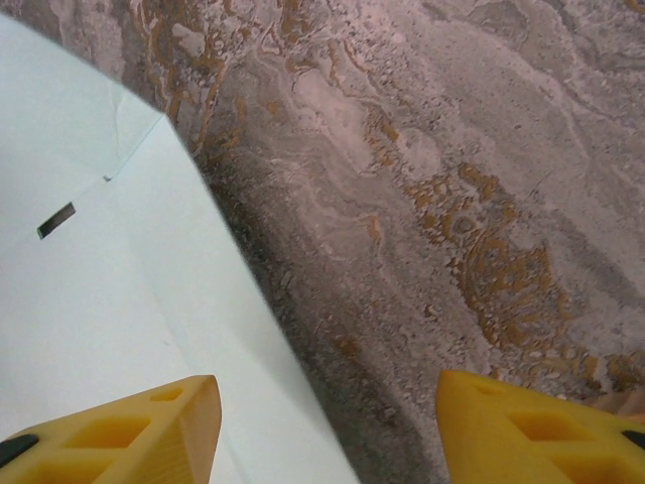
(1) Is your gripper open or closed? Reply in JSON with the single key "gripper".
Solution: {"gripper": "open"}
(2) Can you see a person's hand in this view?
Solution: No, there is no person's hand in view.
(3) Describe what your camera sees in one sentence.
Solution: A pale, folded paper or cardboard item with a small dark slot lies on a grey and brown marbled surface, with two yellow gripper fingers at the bottom of the view.
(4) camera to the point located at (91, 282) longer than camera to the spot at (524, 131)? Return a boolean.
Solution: True
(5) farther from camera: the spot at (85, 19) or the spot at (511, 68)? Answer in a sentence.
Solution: In terms of distance to the camera, between the spot at (85, 19) and the spot at (511, 68) the larger belongs to the spot at (85, 19).
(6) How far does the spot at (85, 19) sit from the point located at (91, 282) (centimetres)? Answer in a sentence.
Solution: The vector from the point located at (91, 282) to the spot at (85, 19) has a length of 10.3 cm.
